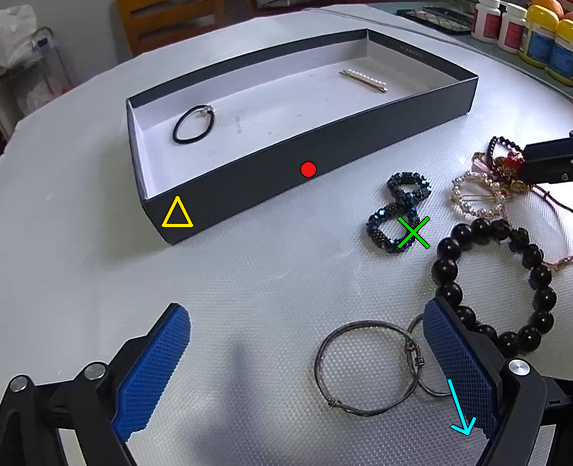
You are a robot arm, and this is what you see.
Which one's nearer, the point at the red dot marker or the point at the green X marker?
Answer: point at the green X marker
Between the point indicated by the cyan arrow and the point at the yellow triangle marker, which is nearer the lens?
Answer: point indicated by the cyan arrow
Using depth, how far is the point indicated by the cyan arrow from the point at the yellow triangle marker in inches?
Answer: 7.5
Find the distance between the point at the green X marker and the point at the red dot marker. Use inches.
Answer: 3.1
